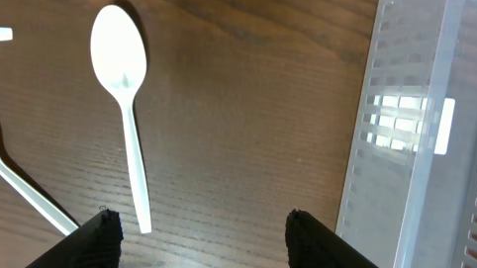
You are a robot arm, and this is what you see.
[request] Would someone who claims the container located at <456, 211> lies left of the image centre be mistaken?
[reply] Yes.
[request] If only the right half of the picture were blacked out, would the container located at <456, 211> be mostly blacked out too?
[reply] Yes.
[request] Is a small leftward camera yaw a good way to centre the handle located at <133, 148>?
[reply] Yes.
